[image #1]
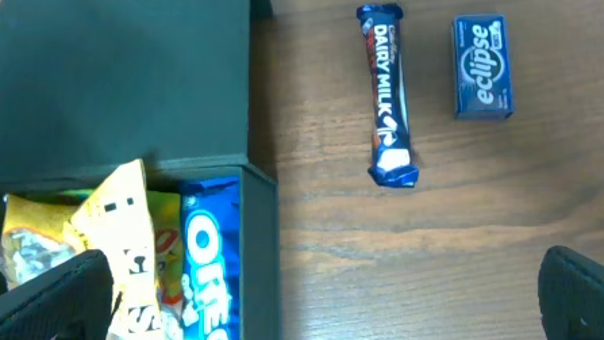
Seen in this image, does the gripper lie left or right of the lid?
right
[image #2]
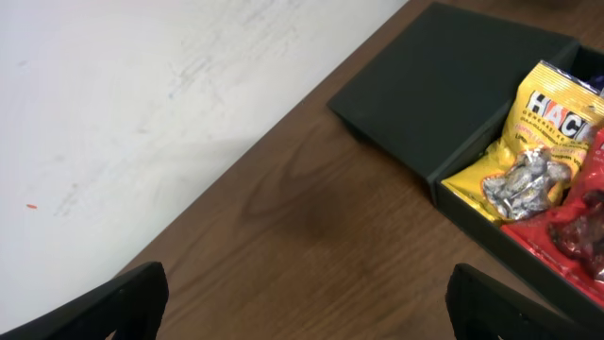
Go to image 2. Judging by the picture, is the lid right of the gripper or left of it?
right
